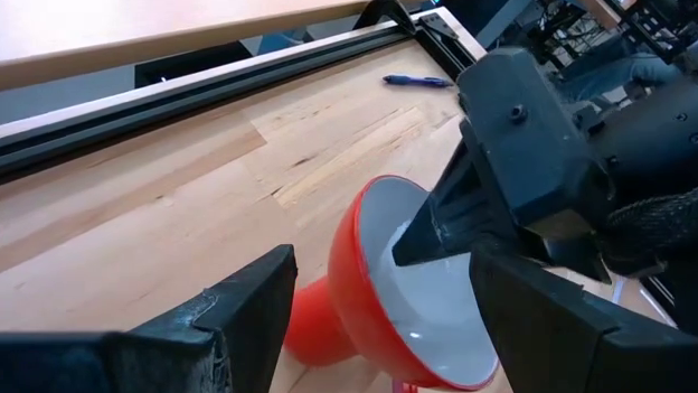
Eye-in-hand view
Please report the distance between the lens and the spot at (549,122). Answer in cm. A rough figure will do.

Depth: 9 cm.

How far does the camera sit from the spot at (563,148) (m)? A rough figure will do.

Approximately 0.08 m.

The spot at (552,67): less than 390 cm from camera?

yes

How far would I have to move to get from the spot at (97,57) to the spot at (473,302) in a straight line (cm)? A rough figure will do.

That's roughly 35 cm.

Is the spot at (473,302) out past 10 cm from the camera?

yes

